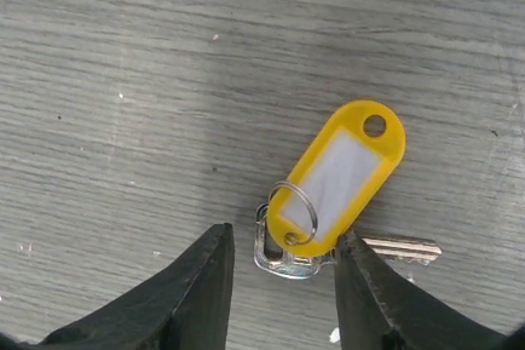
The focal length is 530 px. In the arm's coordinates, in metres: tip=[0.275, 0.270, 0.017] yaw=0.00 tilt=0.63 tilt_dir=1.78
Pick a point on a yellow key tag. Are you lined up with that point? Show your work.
Yellow key tag: at (350, 160)
Where the gripper would land if it went straight down: (281, 243)
Gap right in the image ≈ 0.019 m
Gap up in the image ≈ 0.025 m
Image right, in the arm's axes = (cos(yaw), sin(yaw)) = (cos(0.00), sin(0.00)) = (1.000, 0.000)
Image up, in the arm's axes = (-sin(yaw), cos(yaw)) = (0.000, 1.000)
Move = gap right · image right + gap up · image up = 0.019 · (1.000, 0.000) + 0.025 · (0.000, 1.000) = (0.019, 0.025) m
Target = tip + move = (0.275, 0.270) + (0.019, 0.025) = (0.294, 0.295) m
Distance to move = √(0.019² + 0.025²) = 0.031 m
Lined up (within 0.02 m)? 0.031 ≥ 0.02, so no
